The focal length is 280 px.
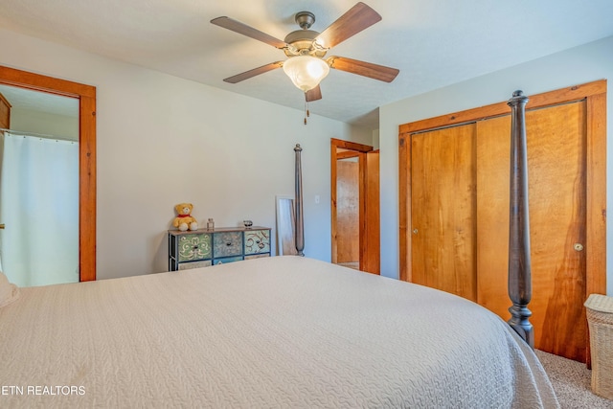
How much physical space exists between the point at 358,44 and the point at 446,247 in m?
2.14

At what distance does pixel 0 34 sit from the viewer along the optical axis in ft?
6.39

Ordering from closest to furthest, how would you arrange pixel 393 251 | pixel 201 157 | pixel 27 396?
pixel 27 396 < pixel 201 157 < pixel 393 251

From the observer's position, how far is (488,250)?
2.62m

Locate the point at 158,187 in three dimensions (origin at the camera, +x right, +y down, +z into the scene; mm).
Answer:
(-1361, -159, 2586)

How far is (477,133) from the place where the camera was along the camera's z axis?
2.69 m

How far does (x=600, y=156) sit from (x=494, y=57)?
3.53 ft

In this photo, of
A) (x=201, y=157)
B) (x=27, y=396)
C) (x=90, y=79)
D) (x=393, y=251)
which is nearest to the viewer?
(x=27, y=396)

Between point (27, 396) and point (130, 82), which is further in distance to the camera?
point (130, 82)

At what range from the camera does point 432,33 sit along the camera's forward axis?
1.95 m

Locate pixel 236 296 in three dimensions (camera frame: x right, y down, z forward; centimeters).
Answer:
(-31, 41, 126)

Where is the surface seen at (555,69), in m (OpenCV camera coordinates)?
(2.00, -1.09, 2.27)

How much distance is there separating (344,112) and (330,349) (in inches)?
131

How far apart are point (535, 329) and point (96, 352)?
9.81ft

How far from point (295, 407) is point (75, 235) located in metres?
3.44

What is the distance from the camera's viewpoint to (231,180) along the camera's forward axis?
303cm

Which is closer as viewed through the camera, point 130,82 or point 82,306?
point 82,306

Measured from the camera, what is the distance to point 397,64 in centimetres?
241

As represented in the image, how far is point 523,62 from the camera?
2406 mm

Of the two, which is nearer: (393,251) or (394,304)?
(394,304)

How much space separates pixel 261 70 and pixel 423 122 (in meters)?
2.00

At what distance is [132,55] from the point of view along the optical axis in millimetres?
2275

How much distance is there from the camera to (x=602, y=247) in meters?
2.04
